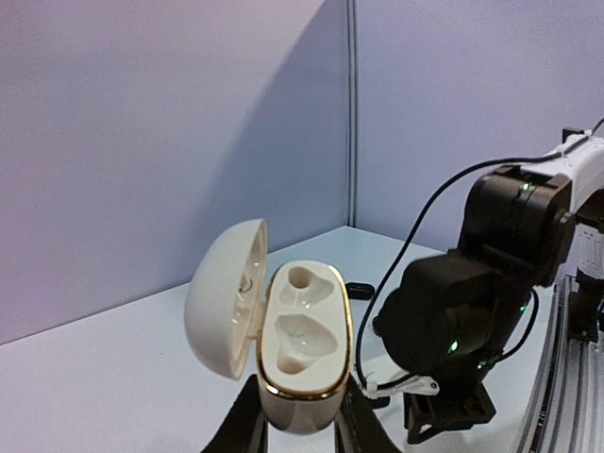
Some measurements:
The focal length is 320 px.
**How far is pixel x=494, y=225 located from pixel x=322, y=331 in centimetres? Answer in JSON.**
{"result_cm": 18.5}

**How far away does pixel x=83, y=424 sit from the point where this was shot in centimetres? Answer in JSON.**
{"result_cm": 30.7}

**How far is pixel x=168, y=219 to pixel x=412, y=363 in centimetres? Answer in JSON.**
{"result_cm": 60.2}

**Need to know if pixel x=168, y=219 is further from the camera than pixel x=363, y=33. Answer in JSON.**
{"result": false}

